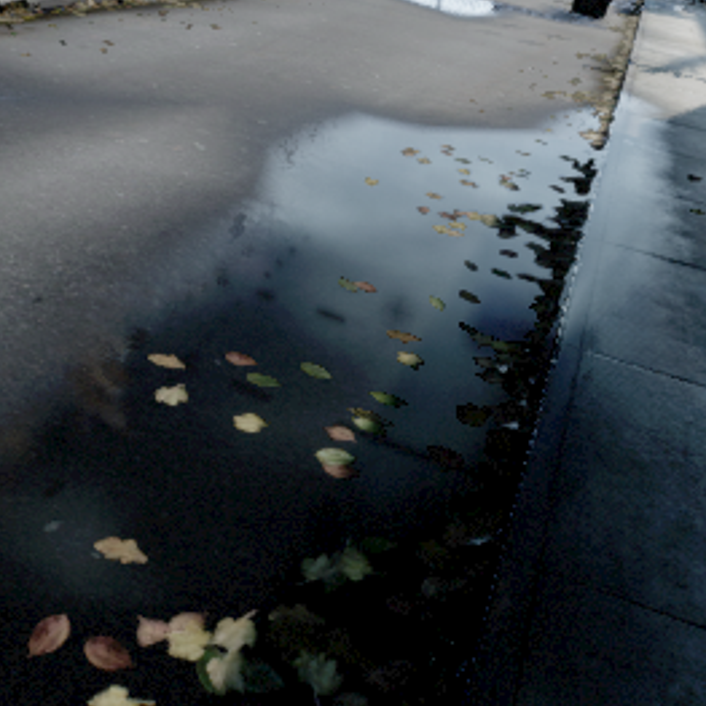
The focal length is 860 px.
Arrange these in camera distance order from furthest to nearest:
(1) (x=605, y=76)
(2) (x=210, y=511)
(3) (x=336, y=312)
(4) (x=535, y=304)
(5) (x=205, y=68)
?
1. (1) (x=605, y=76)
2. (5) (x=205, y=68)
3. (4) (x=535, y=304)
4. (3) (x=336, y=312)
5. (2) (x=210, y=511)

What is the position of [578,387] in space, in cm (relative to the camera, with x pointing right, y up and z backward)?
(114, -15, -436)

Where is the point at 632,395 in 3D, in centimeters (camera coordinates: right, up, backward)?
(142, -19, -438)

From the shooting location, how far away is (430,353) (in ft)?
15.8

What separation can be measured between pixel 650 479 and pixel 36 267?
345 centimetres

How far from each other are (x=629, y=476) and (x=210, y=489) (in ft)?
5.84

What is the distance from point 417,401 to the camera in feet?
14.3

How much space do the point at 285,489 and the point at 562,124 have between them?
27.3 feet

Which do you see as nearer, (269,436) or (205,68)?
(269,436)

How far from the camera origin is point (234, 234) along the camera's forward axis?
19.0 ft

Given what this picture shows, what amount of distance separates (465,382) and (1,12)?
8805mm

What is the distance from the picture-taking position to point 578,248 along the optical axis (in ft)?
20.6

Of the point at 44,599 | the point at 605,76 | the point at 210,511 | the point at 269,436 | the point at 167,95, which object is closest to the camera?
the point at 44,599

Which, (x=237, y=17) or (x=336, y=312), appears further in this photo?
(x=237, y=17)

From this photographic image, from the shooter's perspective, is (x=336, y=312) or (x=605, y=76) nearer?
(x=336, y=312)

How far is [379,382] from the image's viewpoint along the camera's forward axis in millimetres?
4460

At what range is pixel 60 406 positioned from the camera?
3.82 meters

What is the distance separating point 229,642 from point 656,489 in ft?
6.27

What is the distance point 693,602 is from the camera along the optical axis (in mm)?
3152

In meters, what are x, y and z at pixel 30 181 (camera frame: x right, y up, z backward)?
(-2.26, 1.24, -5.98)

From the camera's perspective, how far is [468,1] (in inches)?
857

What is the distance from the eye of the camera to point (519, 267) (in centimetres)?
617

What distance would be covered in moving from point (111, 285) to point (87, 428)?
1354 millimetres
